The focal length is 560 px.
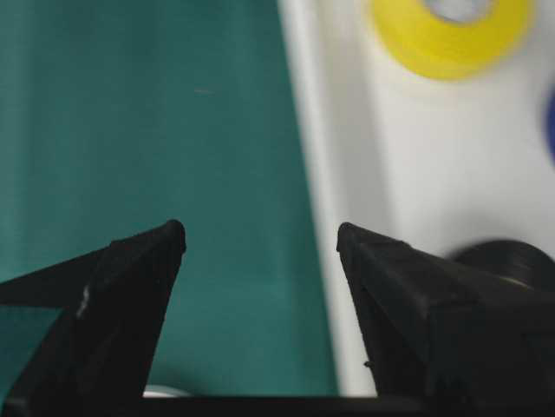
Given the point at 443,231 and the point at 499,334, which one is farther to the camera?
the point at 443,231

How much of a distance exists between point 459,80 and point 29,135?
20.1 centimetres

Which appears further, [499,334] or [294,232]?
[294,232]

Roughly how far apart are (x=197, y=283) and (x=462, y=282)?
16.3 cm

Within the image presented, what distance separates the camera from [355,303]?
0.459 feet

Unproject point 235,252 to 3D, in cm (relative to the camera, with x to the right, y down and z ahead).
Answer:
(-1.7, 1.6, 25.2)

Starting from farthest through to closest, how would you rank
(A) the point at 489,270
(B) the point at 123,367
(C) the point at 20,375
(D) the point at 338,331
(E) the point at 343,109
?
(E) the point at 343,109 > (A) the point at 489,270 > (D) the point at 338,331 > (B) the point at 123,367 > (C) the point at 20,375

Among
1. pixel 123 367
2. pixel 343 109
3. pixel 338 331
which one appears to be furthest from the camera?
pixel 343 109

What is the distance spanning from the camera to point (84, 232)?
249 millimetres

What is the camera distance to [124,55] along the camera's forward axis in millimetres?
263

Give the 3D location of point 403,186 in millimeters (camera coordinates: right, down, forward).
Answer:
(59, -14, 259)

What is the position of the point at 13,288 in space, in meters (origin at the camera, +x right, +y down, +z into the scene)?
(-0.044, 0.012, 0.094)

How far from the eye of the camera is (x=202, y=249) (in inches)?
9.88

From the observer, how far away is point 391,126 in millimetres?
263

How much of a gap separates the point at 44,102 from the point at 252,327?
0.455 feet

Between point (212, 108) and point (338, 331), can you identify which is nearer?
point (338, 331)

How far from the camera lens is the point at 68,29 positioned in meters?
0.263

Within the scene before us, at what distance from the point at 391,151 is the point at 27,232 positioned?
167mm

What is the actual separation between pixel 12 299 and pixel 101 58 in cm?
19.7

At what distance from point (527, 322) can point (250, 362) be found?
0.572ft

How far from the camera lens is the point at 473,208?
26.0 cm

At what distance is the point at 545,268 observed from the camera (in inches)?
9.53

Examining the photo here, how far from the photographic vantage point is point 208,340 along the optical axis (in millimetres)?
245
